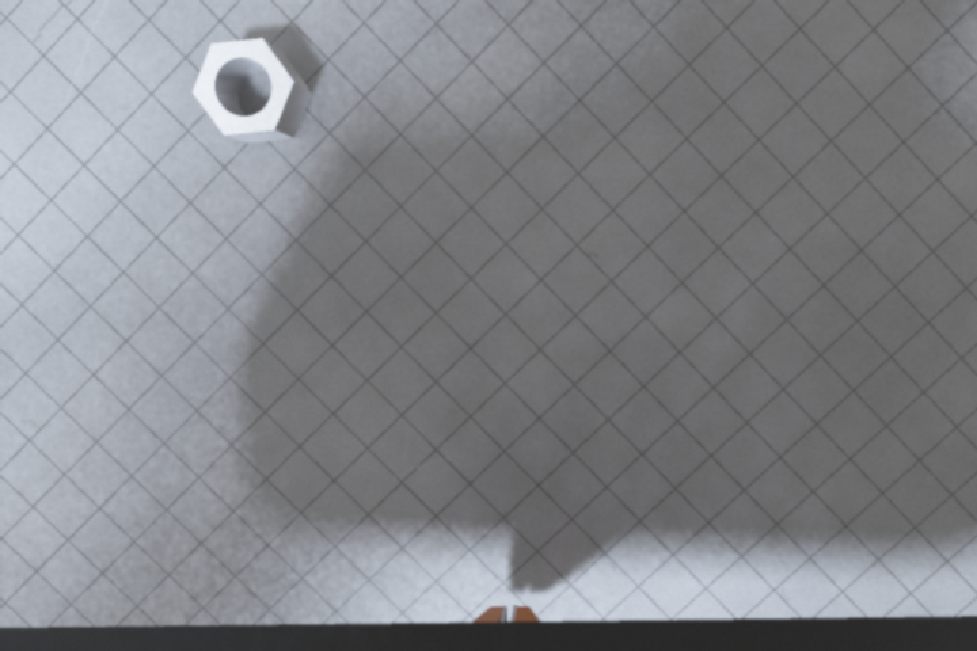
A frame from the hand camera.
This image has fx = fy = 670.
The distance from the gripper fingertips to the nut near <230, 80> is what?
Options: 265 millimetres | 402 millimetres | 115 millimetres | 175 millimetres
115 millimetres
how much do i slide the jaws over and up or down so they're lined up on pixel <156, 396>
Options: left: 71 millimetres, up: 42 millimetres | right: 71 millimetres, up: 42 millimetres | right: 71 millimetres, down: 42 millimetres | left: 71 millimetres, down: 42 millimetres
left: 71 millimetres, up: 42 millimetres
What's the approach-axis offset to pixel <156, 396> from the fingertips?
9 millimetres
What distance separates pixel <140, 365> from the camera?
Options: 69 millimetres | 135 millimetres
135 millimetres
What's the approach-axis offset to pixel <812, 498> from the fingertips?
5 millimetres
